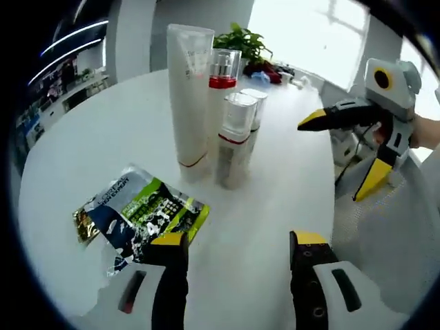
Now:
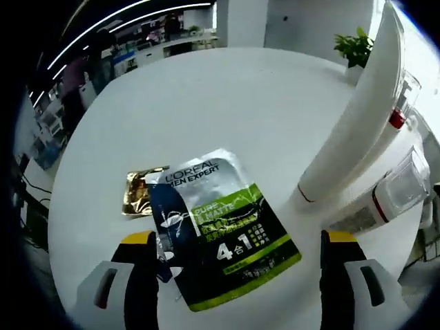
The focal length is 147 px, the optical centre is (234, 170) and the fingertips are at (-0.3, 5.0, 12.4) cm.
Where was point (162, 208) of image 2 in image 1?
[103, 222]
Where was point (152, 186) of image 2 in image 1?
[91, 211]
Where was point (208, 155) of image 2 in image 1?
[119, 174]
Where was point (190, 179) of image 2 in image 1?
[113, 195]
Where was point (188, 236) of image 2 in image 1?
[125, 230]
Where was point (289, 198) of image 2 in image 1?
[180, 174]
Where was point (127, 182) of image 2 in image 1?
[74, 221]
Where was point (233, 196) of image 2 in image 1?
[144, 191]
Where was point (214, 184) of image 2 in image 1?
[129, 190]
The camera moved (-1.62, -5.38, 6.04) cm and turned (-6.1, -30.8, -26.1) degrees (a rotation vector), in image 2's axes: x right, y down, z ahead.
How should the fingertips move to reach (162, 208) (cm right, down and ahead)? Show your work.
Same point in image 1: (103, 222)
Lens distortion: too large to triangulate
Depth by eye ~ 13.7 cm
Right of the camera ~ -7.5 cm
Down from the camera ~ 4.0 cm
Offset = (right, down, depth) - fingertips = (-7.5, 4.0, 13.7) - (-0.3, 5.0, 12.4) = (-7.2, -1.0, 1.3) cm
Between the fingers? no
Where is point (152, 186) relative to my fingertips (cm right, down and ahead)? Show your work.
Same point in image 1: (91, 211)
Lens distortion: too large to triangulate
Depth by eye ~ 15.1 cm
Right of the camera ~ -9.5 cm
Down from the camera ~ 1.8 cm
Offset = (right, down, depth) - fingertips = (-9.5, 1.8, 15.1) - (-0.3, 5.0, 12.4) = (-9.2, -3.2, 2.7) cm
Between the fingers? no
